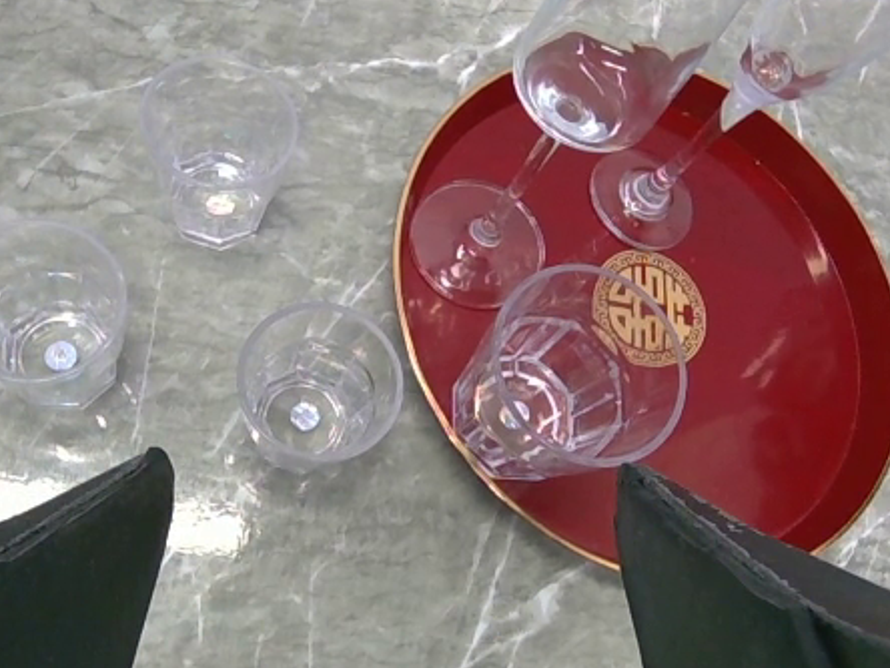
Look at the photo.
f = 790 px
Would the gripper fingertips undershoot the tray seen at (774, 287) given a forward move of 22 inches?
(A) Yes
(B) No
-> B
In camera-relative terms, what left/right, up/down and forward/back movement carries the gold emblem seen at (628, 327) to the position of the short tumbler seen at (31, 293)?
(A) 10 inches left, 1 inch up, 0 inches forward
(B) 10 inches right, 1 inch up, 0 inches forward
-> A
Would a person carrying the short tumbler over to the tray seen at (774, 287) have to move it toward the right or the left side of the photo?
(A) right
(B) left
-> A
